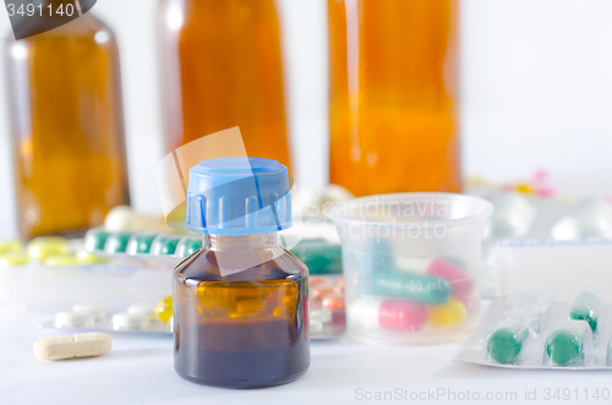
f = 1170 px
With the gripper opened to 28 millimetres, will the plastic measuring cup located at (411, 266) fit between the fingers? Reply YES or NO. NO.
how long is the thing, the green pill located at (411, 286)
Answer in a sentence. Tip to tip, the green pill located at (411, 286) measures about 20 millimetres.
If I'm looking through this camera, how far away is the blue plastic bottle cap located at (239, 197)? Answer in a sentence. The blue plastic bottle cap located at (239, 197) lies at roughly 270 millimetres from the camera.
